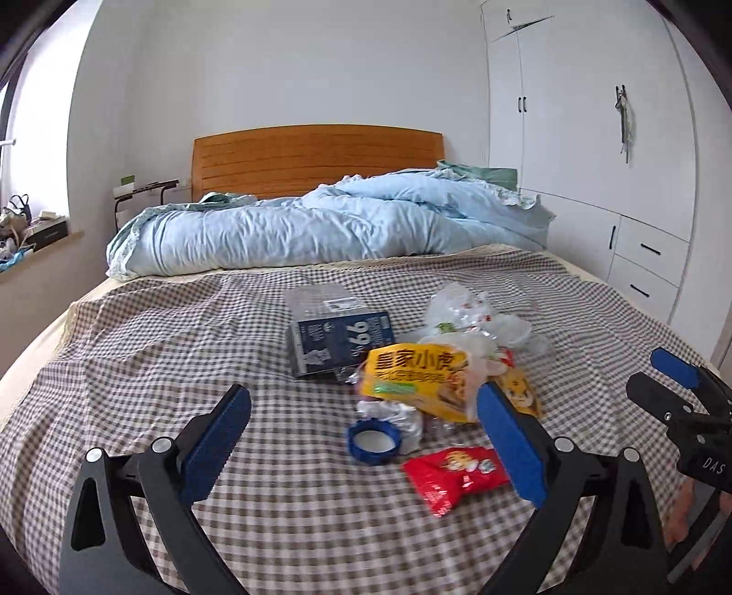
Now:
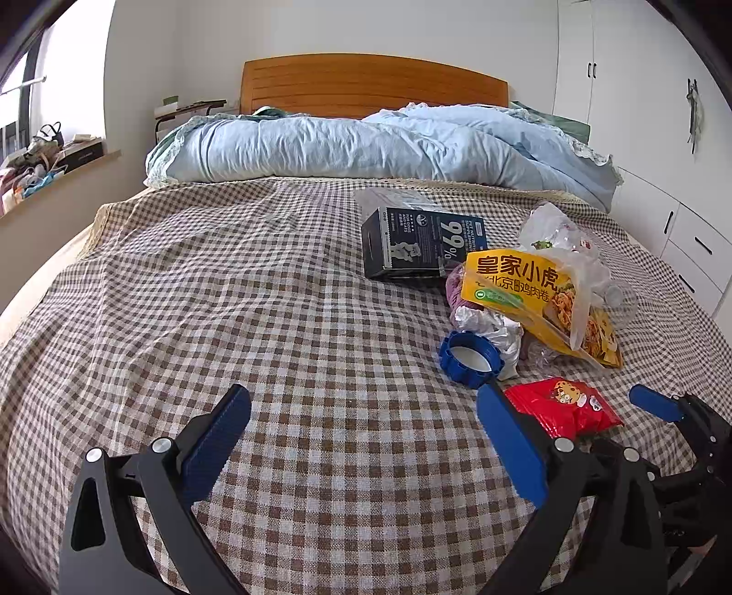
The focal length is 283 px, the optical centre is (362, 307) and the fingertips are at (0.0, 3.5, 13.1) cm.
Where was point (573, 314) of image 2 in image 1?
[467, 390]
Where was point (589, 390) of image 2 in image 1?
[486, 453]
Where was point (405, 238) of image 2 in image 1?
[315, 346]
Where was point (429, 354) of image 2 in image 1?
[340, 440]
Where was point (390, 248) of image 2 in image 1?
[302, 357]
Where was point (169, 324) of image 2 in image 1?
[143, 426]
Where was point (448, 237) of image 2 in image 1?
[354, 337]
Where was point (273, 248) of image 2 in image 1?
[217, 357]
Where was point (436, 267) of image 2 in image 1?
[345, 365]
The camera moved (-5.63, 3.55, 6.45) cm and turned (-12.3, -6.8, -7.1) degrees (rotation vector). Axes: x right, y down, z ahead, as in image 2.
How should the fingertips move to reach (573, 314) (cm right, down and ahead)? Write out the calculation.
Match in image 1: (467, 390)
Lens distortion: too large to triangulate
Depth ≈ 19.7 cm
Right of the camera ≈ 18.5 cm
Down from the camera ≈ 0.6 cm
Offset = (right, down, depth) − fingertips = (18.5, 0.6, 19.7) − (0.0, 3.5, 13.1) = (18.5, -2.9, 6.6) cm
Between the fingers? no
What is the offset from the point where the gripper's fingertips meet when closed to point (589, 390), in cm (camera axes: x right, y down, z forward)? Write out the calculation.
Match in image 1: (486, 453)
Lens distortion: too large to triangulate
Depth ≈ 15.9 cm
Right of the camera ≈ 17.7 cm
Down from the camera ≈ 6.4 cm
Offset = (right, down, depth) − fingertips = (17.7, 6.4, 15.9) − (0.0, 3.5, 13.1) = (17.7, 2.9, 2.8) cm
Between the fingers? no
